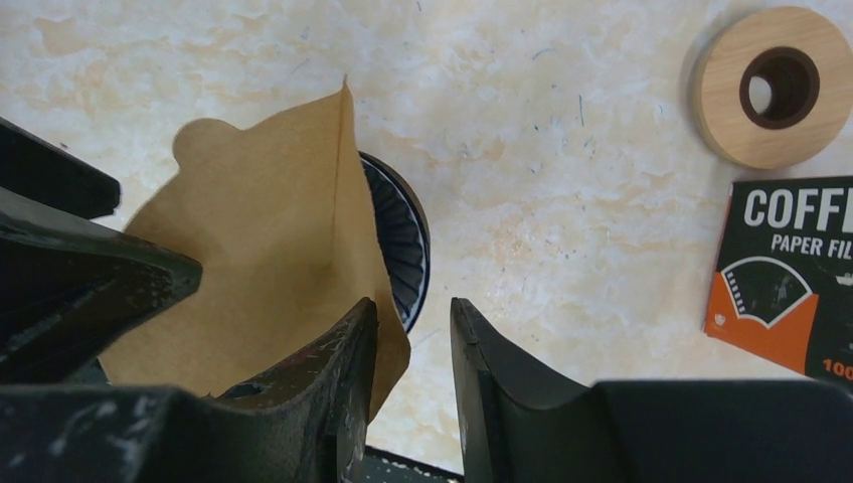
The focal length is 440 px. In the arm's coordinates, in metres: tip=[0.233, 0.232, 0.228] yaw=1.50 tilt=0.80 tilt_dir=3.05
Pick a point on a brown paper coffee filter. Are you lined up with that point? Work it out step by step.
Brown paper coffee filter: at (262, 210)
Going straight down, the gripper lands at: (415, 292)
Offset right in the image ≈ -0.051 m
Offset up in the image ≈ 0.032 m
Image right, in the arm's axes = (cos(yaw), sin(yaw)) = (cos(1.50), sin(1.50)) = (0.071, 0.997)
Image up, in the arm's axes = (-sin(yaw), cos(yaw)) = (-0.997, 0.071)
Move = offset right · image right + offset up · image up = -0.051 · (0.071, 0.997) + 0.032 · (-0.997, 0.071) = (-0.036, -0.049) m
Goal = tip + move = (0.233, 0.232) + (-0.036, -0.049) = (0.197, 0.183) m
Distance to move = √((-0.036)² + (-0.049)²) = 0.061 m
Lined up (within 0.02 m)? 0.061 ≥ 0.02, so no
